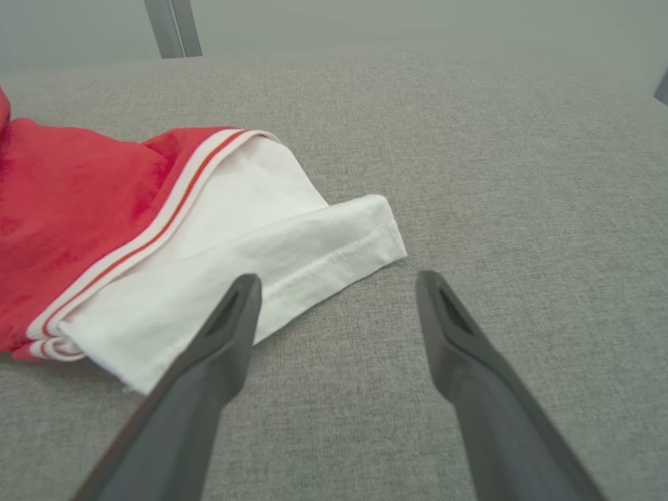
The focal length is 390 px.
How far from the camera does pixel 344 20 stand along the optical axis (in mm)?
689

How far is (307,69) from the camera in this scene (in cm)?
34.8

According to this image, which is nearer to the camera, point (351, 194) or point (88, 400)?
point (88, 400)

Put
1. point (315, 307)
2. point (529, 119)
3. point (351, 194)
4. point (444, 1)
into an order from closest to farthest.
point (315, 307) < point (351, 194) < point (529, 119) < point (444, 1)

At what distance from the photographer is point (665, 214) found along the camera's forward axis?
8.43 inches

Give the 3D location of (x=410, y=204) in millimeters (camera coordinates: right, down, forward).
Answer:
(42, -25, 215)

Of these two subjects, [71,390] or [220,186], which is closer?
[71,390]

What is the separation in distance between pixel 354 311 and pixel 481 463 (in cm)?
10.6

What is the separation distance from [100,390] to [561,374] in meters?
0.182

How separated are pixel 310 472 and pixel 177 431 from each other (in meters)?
0.088

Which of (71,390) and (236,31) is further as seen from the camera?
(236,31)

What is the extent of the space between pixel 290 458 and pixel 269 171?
0.131 meters

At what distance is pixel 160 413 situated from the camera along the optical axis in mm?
64

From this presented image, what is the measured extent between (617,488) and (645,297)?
88 mm

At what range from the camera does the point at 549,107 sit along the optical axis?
0.968 feet

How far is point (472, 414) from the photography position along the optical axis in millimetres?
72

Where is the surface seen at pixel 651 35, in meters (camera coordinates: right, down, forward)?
(0.619, -0.418, 0.750)

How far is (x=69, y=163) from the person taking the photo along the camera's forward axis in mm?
184

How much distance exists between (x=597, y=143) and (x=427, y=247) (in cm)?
16.2

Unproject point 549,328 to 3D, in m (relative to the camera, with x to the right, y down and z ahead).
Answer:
(0.092, 0.033, 0.168)

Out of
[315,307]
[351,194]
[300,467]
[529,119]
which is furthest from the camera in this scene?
[529,119]

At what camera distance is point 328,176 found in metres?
0.230

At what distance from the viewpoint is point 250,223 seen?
0.180m
